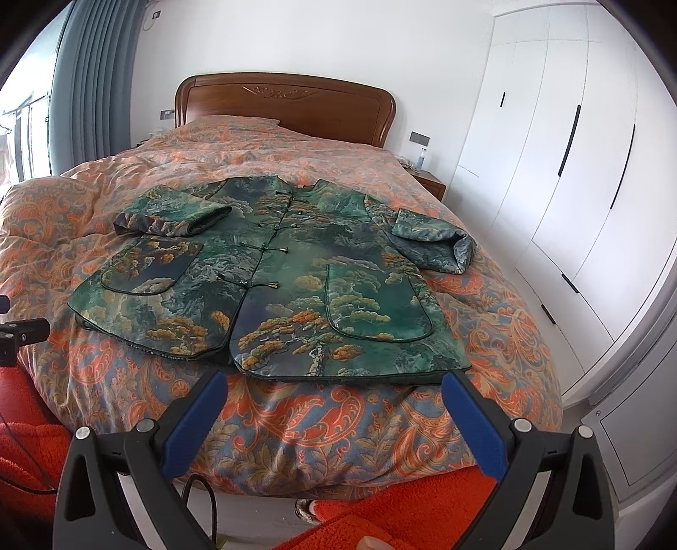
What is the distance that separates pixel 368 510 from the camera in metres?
0.219

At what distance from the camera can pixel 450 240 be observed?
1.691 ft

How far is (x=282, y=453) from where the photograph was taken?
0.233 m

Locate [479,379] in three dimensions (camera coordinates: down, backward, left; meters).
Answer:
(0.115, -0.292, -0.196)

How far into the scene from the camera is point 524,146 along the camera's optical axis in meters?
1.246

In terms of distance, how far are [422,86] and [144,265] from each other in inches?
97.04

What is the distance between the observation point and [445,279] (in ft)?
1.677

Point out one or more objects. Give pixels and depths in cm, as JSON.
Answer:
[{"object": "wooden headboard", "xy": [288, 104], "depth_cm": 163.3}, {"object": "green patterned jacket", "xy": [279, 292], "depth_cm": 33.9}]

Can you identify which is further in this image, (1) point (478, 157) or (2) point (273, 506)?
(1) point (478, 157)

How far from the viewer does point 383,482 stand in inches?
9.40

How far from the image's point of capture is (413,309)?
0.360 m

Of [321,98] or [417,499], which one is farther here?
[321,98]

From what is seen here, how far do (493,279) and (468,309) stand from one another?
0.150m

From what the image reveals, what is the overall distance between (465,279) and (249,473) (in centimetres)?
51.9

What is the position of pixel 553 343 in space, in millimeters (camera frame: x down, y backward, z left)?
(273, -1007, -1194)

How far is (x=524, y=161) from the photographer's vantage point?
4.165 feet

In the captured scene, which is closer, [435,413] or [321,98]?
[435,413]

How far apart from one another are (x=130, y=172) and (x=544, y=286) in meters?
2.003
